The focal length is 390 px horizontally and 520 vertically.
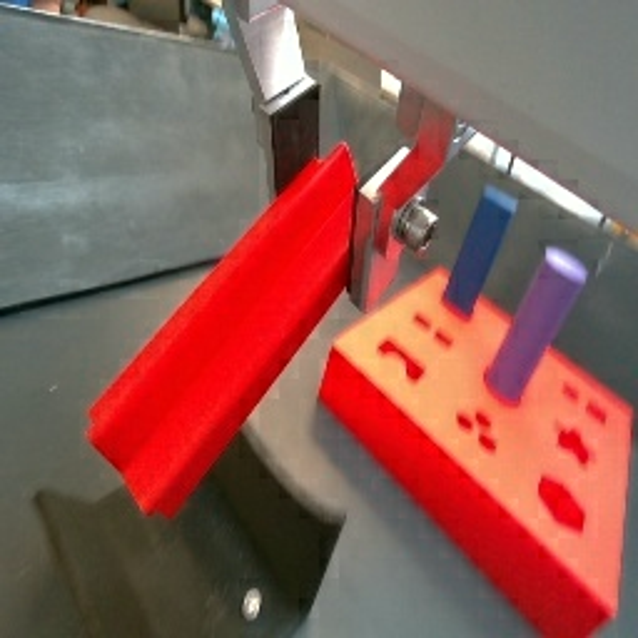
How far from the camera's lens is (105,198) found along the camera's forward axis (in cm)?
38.0

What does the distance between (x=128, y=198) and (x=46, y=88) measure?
0.322 feet

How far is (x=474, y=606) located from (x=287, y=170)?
260 mm

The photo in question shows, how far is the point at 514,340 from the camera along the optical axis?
0.332 metres

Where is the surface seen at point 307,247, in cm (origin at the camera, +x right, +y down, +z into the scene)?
(-0.1, -1.8, 13.4)

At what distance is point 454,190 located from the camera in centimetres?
56.3

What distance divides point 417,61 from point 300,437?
0.917 ft

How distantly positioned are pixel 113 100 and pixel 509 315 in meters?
0.519

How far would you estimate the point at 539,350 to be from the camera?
12.73 inches

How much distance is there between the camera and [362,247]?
12.1cm

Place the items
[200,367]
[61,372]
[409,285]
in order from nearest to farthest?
[200,367], [61,372], [409,285]

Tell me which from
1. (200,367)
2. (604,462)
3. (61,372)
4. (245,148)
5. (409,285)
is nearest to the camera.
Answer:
(200,367)

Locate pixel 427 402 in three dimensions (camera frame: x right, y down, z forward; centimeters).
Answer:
(9.4, 5.1, 31.5)

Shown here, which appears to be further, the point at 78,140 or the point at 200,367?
the point at 78,140

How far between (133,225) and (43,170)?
82 millimetres

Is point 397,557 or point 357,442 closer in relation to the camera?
point 397,557

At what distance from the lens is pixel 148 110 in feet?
1.395

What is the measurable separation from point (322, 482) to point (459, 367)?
0.156 m

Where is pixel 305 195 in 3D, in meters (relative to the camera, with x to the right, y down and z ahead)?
(-0.002, -0.031, 0.131)

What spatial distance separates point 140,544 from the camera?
0.746 feet

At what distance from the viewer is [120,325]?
1.146ft

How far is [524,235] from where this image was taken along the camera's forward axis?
1.667 feet

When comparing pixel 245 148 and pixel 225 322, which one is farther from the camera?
pixel 245 148
